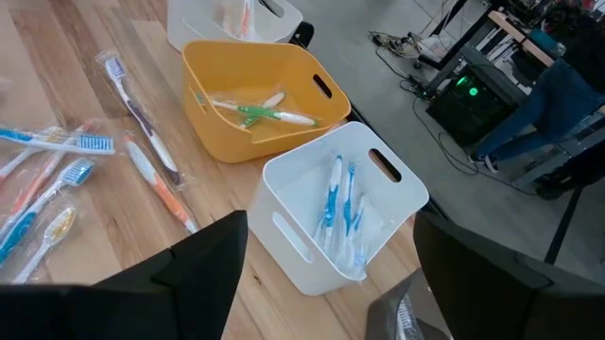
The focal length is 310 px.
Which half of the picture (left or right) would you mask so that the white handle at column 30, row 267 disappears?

left

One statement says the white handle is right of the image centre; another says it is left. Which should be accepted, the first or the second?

the second

